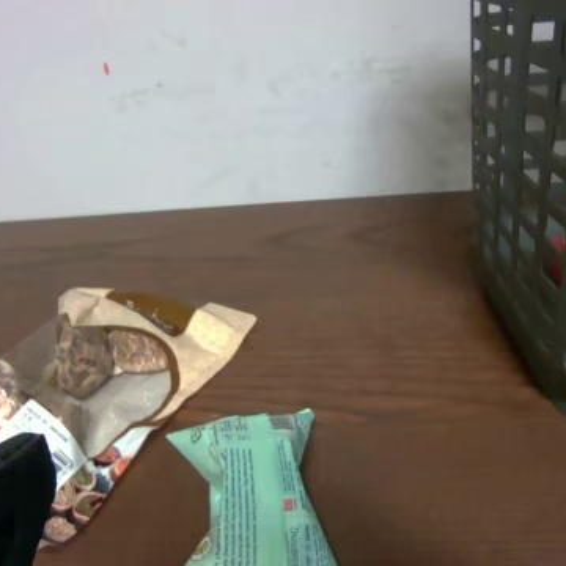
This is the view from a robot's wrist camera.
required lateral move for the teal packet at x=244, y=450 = left
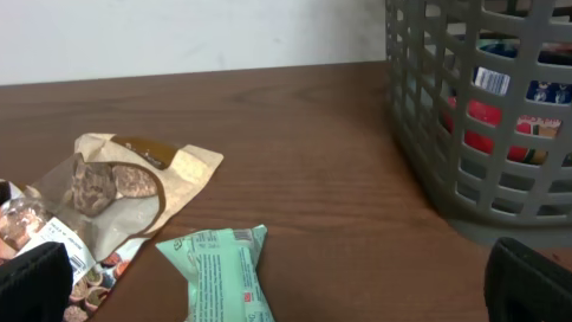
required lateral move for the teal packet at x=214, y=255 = left
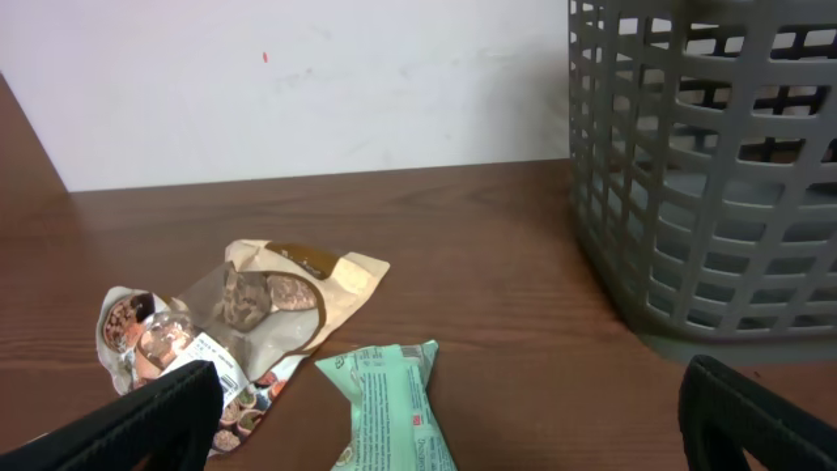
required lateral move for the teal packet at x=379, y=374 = left
